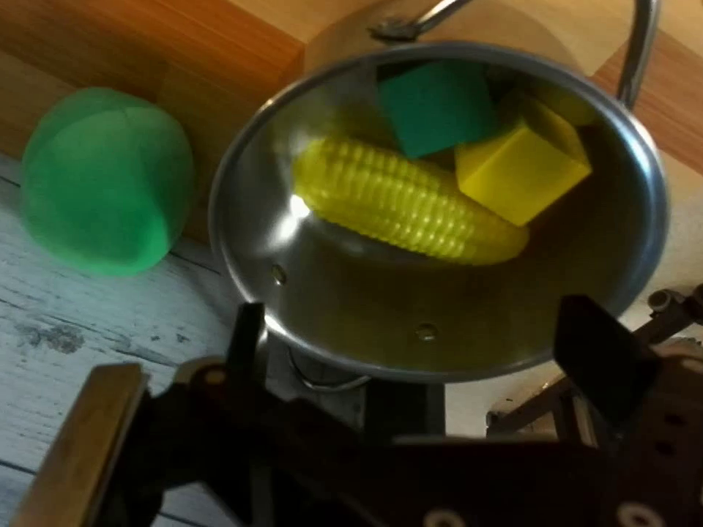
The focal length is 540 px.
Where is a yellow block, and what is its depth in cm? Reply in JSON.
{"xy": [521, 167], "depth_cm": 16.6}
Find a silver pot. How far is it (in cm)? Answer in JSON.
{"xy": [404, 317], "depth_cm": 20.2}
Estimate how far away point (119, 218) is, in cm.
18.3
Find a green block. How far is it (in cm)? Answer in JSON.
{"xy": [108, 165], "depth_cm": 17.6}
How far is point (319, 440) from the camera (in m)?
0.087
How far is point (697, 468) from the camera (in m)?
0.080
